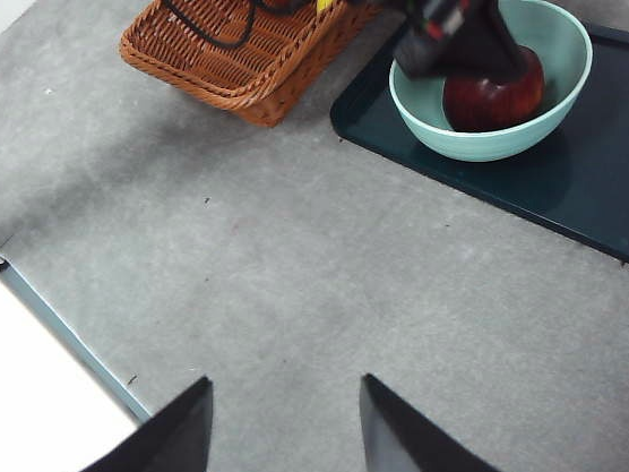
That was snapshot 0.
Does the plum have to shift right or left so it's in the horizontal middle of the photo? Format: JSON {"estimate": "left"}
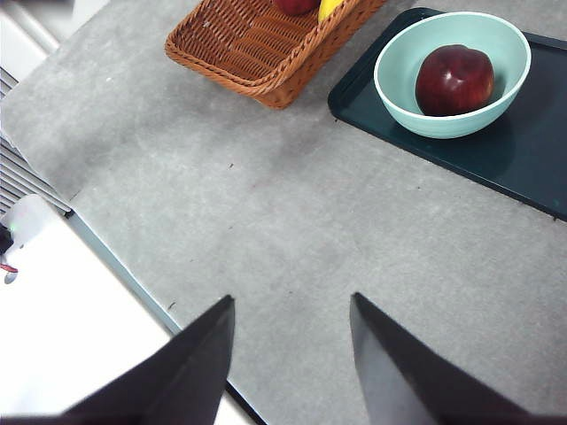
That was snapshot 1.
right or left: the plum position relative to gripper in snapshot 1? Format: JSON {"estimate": "right"}
